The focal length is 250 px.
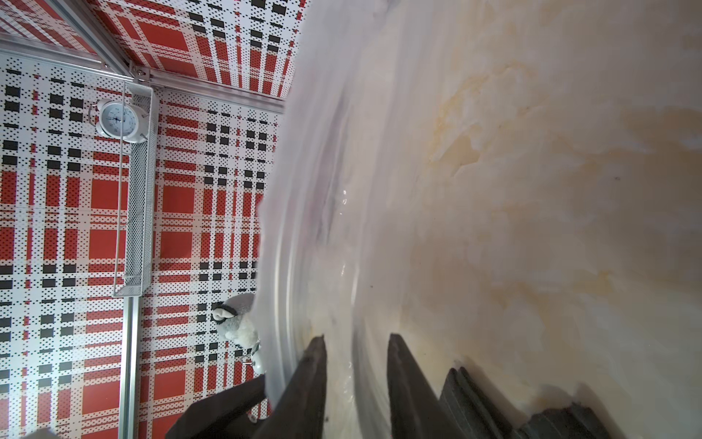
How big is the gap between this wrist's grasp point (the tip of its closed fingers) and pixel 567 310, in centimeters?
12.4

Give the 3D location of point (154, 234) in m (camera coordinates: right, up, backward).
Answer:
(-0.530, -0.046, -0.655)

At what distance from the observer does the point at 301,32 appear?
488mm

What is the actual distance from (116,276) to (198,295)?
18.9 cm

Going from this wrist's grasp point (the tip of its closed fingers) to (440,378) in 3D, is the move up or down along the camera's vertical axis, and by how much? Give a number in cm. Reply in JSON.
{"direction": "down", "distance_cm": 8.2}

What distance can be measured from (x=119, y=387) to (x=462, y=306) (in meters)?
0.894

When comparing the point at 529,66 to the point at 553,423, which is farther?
the point at 529,66

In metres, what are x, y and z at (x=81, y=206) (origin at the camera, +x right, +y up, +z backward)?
(-0.662, 0.022, -0.597)

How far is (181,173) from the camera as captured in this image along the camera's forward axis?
674 mm

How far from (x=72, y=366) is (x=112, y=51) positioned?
2.276 feet

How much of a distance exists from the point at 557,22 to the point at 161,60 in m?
0.754

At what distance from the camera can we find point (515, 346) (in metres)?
0.159

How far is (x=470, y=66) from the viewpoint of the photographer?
0.206m

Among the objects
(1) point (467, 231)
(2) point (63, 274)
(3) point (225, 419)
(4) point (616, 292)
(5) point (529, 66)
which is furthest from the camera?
(2) point (63, 274)

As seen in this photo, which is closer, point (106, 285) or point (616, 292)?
point (616, 292)

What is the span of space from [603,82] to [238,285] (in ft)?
2.703

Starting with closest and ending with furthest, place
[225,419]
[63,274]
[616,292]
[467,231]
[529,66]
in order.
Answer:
[616,292] < [225,419] < [529,66] < [467,231] < [63,274]

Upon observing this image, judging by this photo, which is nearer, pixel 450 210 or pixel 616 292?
pixel 616 292

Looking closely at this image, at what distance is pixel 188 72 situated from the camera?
0.621 m

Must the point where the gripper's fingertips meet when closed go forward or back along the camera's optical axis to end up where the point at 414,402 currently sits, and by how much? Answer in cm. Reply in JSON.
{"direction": "back", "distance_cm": 3.4}

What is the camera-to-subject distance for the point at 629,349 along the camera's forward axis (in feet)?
0.370

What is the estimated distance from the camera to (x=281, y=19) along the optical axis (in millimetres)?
454

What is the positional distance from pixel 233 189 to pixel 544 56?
750 millimetres

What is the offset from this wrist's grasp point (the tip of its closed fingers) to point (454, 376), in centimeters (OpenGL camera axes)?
(7.8, -6.6, -9.7)

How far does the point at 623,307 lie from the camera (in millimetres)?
116

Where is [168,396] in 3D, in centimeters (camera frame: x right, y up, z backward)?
(-51.3, -46.7, -68.3)

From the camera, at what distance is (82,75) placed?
585 millimetres
